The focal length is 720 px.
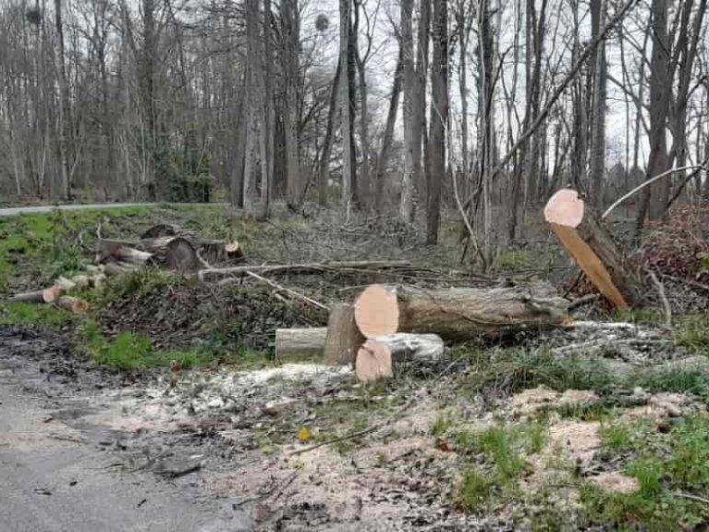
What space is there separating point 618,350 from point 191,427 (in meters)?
3.80

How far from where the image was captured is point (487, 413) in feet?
17.7

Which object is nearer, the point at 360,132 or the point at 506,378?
the point at 506,378

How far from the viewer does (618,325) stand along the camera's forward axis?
7.66 meters

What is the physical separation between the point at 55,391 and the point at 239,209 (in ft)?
56.2

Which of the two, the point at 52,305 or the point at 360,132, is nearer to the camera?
the point at 52,305

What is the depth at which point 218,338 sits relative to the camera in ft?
28.3

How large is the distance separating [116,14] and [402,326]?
34287 millimetres

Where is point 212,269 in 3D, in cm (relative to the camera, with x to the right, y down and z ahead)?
(-212, 6, 1056)

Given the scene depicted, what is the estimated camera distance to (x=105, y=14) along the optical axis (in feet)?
125

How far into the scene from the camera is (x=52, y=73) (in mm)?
40052

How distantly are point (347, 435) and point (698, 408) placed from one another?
2389 mm

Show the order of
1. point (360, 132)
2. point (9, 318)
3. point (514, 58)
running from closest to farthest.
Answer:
point (9, 318)
point (514, 58)
point (360, 132)

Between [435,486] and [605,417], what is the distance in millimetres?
1339

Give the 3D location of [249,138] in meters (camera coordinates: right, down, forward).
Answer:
(-3.02, -3.65, 20.35)

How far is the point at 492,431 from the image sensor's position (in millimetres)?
4880

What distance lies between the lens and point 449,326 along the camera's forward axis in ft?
24.3

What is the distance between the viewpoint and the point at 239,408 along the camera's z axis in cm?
629

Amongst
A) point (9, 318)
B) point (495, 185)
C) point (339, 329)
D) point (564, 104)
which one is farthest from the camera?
point (564, 104)

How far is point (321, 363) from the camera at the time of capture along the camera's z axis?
7543 mm

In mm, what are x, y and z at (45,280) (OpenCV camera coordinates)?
(-5500, 264, 12436)

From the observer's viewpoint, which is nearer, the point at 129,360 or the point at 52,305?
the point at 129,360

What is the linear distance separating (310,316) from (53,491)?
474 centimetres
